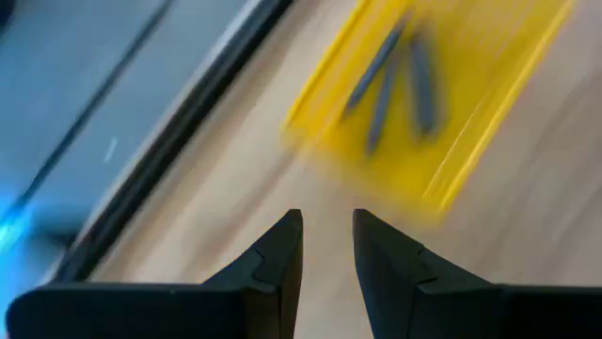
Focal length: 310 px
How far ahead of your fingertips is the yellow bin at [492, 34], counting only the way the gripper faces, in millimetres?

149

To get the tool pointing straight at the yellow bin at [492, 34], which way do I go and by how much, in millimetres? Use signs: + is right and up.

[130, 75]

